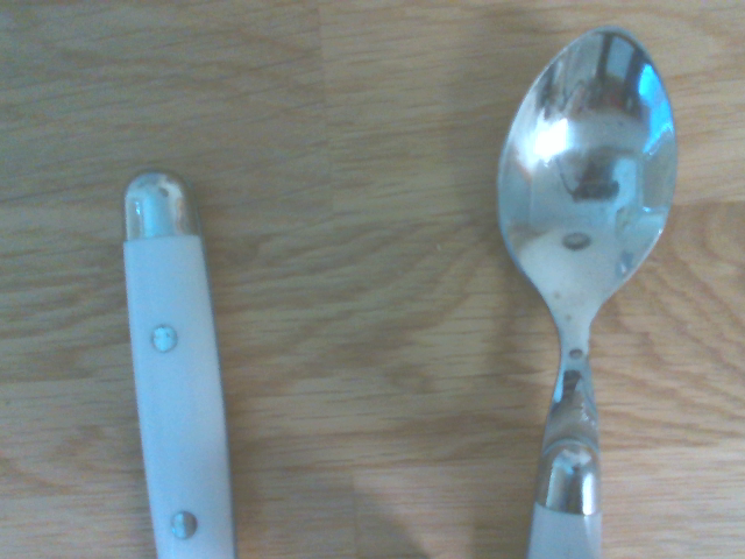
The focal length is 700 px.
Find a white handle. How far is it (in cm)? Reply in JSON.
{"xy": [174, 386], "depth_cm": 13.5}
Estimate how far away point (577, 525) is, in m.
0.133
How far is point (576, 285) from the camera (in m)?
0.140
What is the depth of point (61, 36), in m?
0.150
